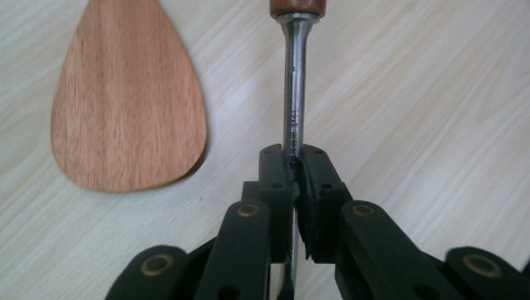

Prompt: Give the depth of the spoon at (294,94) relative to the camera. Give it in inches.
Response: 3.6

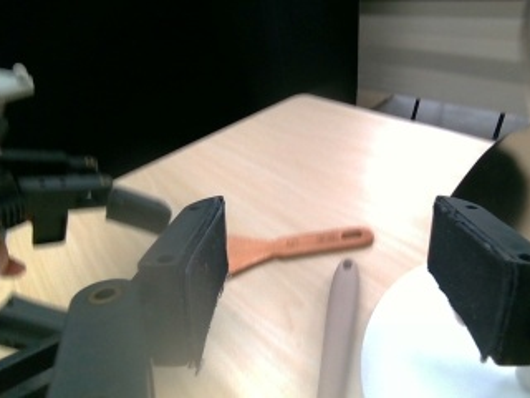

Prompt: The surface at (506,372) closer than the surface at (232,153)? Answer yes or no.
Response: yes

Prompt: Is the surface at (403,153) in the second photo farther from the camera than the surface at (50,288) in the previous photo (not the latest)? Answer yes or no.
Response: yes

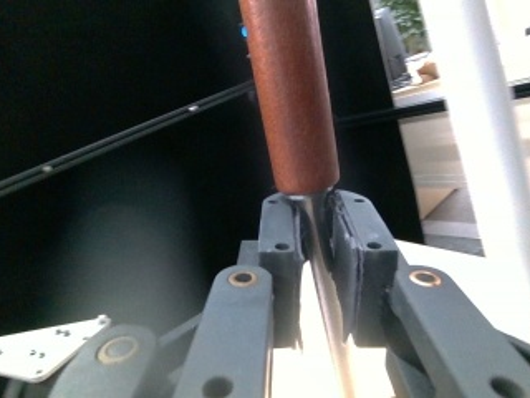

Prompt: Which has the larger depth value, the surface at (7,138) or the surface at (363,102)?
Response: surface at (363,102)

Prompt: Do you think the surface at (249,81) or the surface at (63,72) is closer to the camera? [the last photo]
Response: surface at (63,72)

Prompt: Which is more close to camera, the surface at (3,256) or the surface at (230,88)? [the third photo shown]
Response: surface at (3,256)

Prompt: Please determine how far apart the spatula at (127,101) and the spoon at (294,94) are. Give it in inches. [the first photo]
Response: 3.8

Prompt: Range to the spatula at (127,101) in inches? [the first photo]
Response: 5.5

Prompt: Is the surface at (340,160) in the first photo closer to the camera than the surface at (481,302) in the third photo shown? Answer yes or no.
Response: yes

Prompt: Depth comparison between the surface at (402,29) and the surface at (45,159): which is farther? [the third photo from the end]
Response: surface at (402,29)

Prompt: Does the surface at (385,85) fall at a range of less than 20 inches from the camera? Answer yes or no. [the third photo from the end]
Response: yes

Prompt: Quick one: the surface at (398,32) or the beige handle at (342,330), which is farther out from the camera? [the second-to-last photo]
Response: surface at (398,32)

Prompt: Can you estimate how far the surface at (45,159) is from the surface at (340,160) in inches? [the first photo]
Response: 6.2

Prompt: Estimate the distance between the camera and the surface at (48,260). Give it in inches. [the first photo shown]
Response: 5.3

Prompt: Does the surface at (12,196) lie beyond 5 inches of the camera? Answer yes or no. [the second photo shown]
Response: yes

